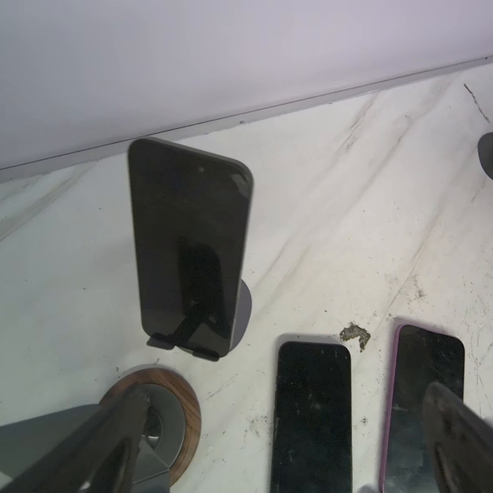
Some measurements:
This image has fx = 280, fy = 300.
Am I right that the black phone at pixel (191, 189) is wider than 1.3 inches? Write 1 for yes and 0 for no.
1

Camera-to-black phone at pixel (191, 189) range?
about 6.1 inches

